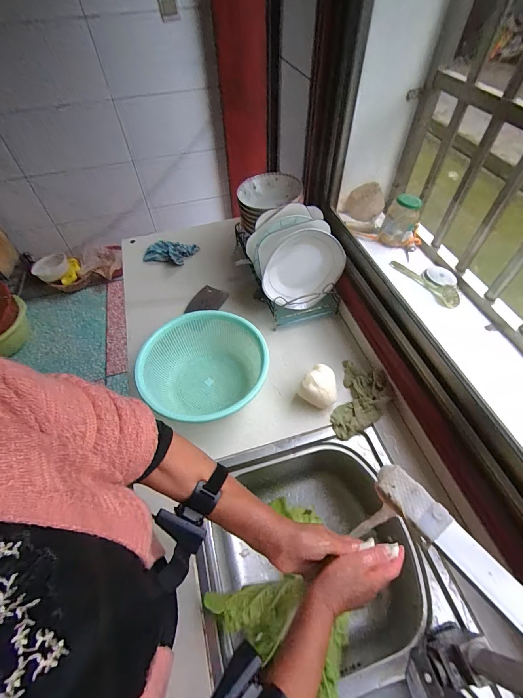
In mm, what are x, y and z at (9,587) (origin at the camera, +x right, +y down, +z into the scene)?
(-144, 136, 180)

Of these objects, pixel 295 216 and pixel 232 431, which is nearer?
pixel 232 431

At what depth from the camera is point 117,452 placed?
33.0cm

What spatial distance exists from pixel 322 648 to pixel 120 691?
0.792 ft

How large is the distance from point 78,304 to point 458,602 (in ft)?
7.071

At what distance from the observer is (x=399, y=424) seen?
696 millimetres

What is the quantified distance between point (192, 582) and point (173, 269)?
0.807m

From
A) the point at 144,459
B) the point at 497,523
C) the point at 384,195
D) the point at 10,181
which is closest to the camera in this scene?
the point at 144,459

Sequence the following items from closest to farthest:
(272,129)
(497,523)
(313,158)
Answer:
(497,523), (313,158), (272,129)

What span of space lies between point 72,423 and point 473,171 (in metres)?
0.927

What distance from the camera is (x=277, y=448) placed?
66.9 centimetres

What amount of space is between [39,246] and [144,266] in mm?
1369

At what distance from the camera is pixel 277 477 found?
2.562 feet

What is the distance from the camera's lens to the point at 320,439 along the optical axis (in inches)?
26.84

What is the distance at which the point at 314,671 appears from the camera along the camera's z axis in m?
0.348

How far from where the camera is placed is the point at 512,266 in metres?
0.661

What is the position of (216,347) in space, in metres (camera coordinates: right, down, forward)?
(-0.109, -0.004, 0.769)

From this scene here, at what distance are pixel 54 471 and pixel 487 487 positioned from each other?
2.121 feet

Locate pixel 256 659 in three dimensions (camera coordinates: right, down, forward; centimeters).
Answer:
(-0.6, 34.5, 35.1)

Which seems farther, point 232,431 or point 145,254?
point 145,254

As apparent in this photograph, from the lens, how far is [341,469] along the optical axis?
78.2 cm

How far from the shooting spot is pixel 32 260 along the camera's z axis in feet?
6.364

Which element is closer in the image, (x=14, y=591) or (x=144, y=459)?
(x=14, y=591)
